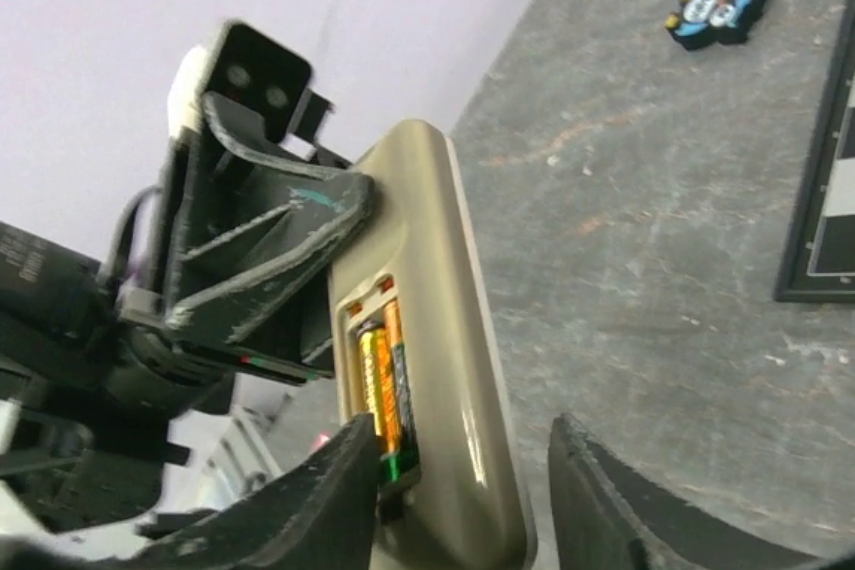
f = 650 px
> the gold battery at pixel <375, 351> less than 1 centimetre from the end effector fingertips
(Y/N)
N
